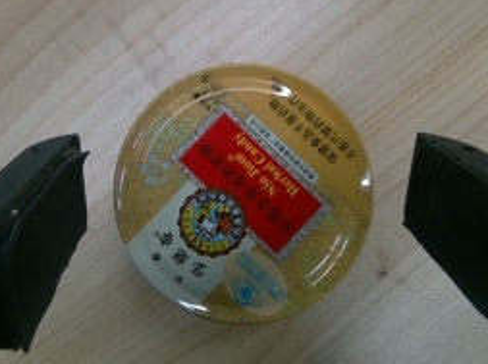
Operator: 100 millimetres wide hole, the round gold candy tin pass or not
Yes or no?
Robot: Yes
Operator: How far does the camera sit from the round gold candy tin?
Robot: Around 116 millimetres
